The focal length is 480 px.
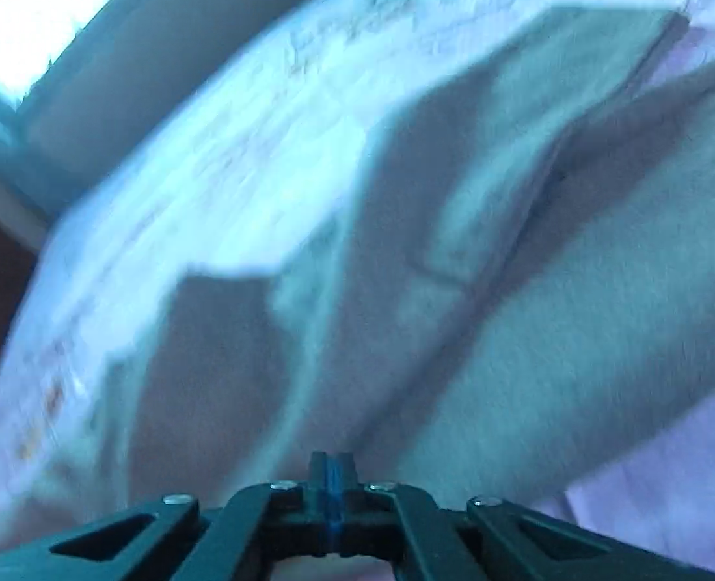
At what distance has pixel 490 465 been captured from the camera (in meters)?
0.155

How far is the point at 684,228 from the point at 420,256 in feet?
0.407

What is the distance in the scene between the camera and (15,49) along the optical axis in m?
1.435

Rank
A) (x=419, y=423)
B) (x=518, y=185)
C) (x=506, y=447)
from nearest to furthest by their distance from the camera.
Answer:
(x=506, y=447)
(x=419, y=423)
(x=518, y=185)

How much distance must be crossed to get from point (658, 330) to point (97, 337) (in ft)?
1.827

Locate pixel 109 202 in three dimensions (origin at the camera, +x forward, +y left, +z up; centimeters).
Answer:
(104.9, 59.9, 23.1)

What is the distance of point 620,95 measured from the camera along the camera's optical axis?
8.80 inches

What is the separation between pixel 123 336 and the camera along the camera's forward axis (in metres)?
0.450

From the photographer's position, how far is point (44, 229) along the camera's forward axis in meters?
1.720

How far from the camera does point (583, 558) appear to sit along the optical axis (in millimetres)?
63

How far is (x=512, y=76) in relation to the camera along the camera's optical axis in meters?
0.297

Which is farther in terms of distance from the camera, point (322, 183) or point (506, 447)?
point (322, 183)

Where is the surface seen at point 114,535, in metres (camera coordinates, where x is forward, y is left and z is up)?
(0.068, 0.042, -0.042)

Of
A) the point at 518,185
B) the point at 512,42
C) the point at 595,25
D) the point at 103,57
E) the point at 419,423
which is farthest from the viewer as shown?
the point at 103,57

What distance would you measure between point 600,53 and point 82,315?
0.682 metres

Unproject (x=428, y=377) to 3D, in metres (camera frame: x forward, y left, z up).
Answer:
(0.195, -0.030, -0.035)

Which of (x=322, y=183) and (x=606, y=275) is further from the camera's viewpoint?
(x=322, y=183)

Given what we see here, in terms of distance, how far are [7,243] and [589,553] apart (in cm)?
226.7

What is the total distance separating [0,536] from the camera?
12.74 inches

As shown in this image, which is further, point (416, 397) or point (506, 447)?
point (416, 397)

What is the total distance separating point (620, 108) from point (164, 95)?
1.712 metres

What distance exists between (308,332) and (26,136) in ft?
6.294

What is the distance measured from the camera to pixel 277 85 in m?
0.667
